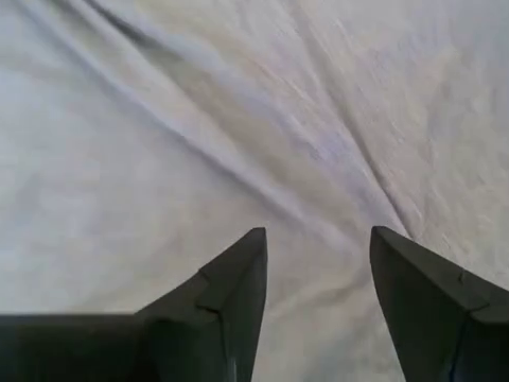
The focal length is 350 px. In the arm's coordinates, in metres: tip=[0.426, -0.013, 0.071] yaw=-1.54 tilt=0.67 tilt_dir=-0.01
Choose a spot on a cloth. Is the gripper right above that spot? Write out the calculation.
Cloth: at (167, 123)
Spot straight below the gripper: (301, 271)
Error right in the picture ≈ -0.077 m
Error up in the picture ≈ 0.082 m
Picture right, in the arm's axes = (cos(yaw), sin(yaw)) = (cos(-1.54), sin(-1.54)) = (0.031, -1.000)
Picture up, in the arm's axes = (-sin(yaw), cos(yaw)) = (1.000, 0.031)
Move = error right * picture right + error up * picture up = -0.077 * (0.031, -1.000) + 0.082 * (1.000, 0.031) = (0.080, 0.080) m
Target = tip + move = (0.426, -0.013) + (0.080, 0.080) = (0.506, 0.067) m
Distance to move = sqrt(0.080^2 + 0.080^2) = 0.113 m
Lined up (within 0.02 m)? 0.113 >= 0.02, so no
